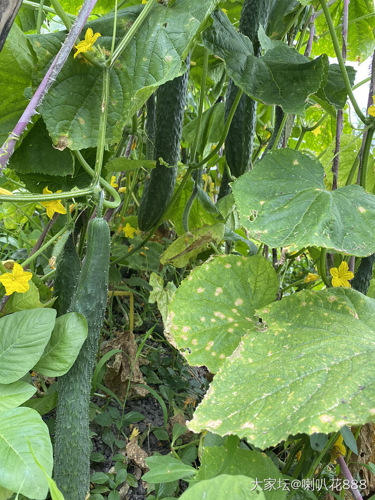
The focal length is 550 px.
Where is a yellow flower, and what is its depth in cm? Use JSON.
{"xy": [87, 42], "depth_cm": 56.0}
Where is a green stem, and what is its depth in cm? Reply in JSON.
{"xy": [101, 127], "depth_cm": 56.7}
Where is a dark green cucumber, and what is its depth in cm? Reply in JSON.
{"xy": [164, 150], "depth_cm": 78.4}
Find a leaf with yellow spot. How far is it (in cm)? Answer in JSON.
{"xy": [219, 307], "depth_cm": 61.2}
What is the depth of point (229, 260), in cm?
63.5
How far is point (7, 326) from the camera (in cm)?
55.8
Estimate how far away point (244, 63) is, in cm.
64.6
